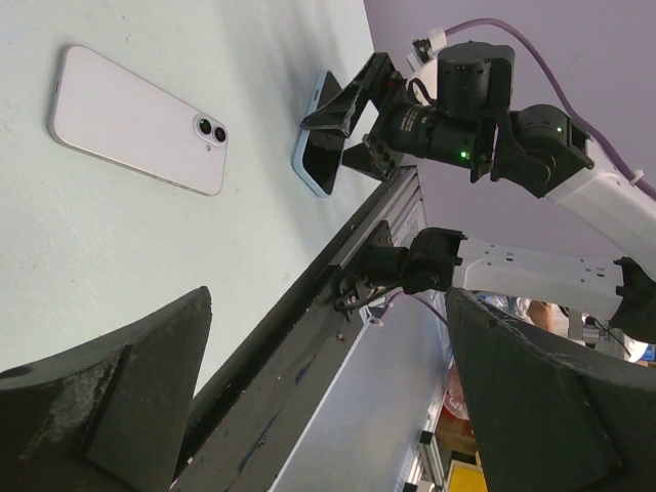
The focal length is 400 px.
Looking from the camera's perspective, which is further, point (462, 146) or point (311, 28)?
point (311, 28)

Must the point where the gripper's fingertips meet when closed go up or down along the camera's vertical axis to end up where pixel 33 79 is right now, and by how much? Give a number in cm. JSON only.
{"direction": "up", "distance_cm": 12.5}

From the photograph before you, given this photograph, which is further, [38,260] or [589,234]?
[589,234]

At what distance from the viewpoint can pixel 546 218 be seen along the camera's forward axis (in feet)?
2.623

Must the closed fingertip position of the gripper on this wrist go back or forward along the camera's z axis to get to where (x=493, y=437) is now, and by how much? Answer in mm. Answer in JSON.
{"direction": "back", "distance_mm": 44}

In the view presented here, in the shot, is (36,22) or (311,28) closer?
(36,22)

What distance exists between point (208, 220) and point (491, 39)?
584 mm

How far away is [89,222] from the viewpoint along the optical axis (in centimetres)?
27.8

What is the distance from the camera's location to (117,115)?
0.965 ft

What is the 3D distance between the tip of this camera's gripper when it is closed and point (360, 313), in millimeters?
480

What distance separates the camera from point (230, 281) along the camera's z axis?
393mm

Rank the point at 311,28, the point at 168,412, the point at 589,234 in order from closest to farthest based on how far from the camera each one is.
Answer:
the point at 168,412 → the point at 311,28 → the point at 589,234

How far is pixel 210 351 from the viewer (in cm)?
37.1

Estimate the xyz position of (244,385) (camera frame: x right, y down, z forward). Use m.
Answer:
(-0.089, 0.140, 0.409)

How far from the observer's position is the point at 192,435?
0.354 meters

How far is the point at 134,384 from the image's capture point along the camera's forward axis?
0.303 feet

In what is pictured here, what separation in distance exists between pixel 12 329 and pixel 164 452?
19.8 centimetres

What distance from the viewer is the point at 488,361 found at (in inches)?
4.24

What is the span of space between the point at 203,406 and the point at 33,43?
0.306m

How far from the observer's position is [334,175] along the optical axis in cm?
54.3

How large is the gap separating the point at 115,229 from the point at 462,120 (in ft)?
1.089

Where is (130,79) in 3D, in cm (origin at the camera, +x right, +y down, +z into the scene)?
(-15.4, -13.0, 30.4)

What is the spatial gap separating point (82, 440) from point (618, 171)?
474mm

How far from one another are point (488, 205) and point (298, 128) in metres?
0.505

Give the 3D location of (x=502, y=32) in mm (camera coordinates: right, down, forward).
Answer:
(283, -359, 657)

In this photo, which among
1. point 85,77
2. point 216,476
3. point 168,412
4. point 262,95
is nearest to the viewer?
point 168,412

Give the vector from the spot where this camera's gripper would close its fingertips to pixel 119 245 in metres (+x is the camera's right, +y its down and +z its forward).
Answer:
(-0.157, -0.020, 0.148)
